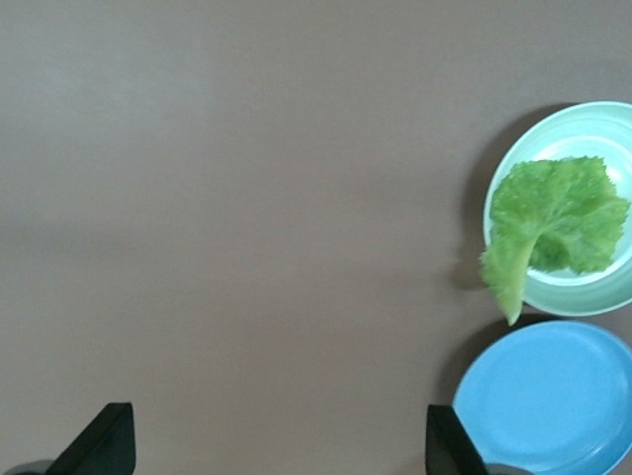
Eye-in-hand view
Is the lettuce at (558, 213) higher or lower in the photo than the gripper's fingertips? In the photo, the lettuce at (558, 213) appears higher than the gripper's fingertips.
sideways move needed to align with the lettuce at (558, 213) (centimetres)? Just about 24.0 centimetres to the right.
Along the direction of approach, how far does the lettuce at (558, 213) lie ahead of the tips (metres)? Something like 0.302 metres.
